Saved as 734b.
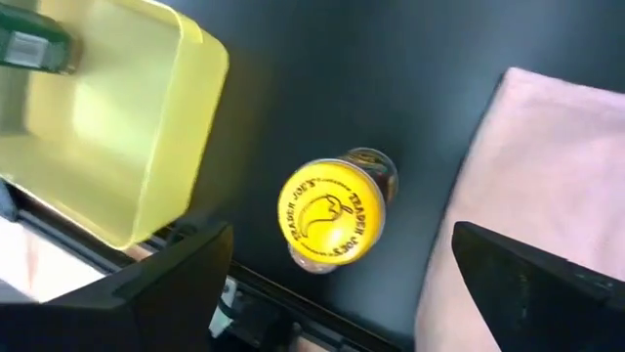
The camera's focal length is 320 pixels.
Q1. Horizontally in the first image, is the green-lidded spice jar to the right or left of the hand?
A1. left

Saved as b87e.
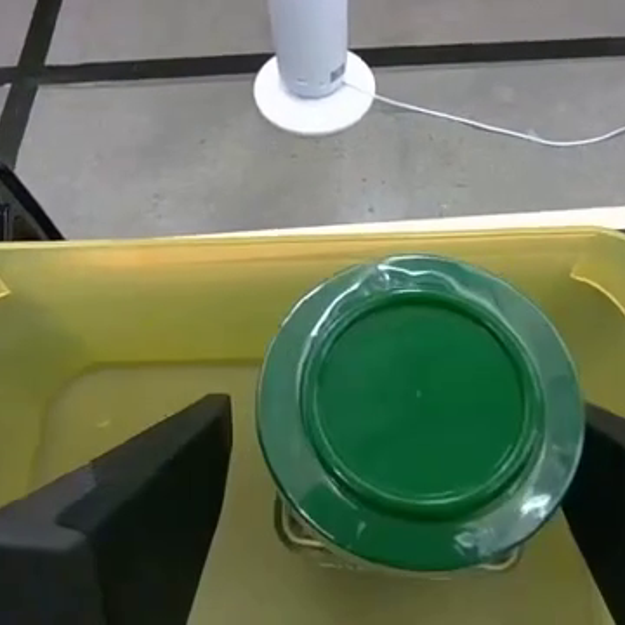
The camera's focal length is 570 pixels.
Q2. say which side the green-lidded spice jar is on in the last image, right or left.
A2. right

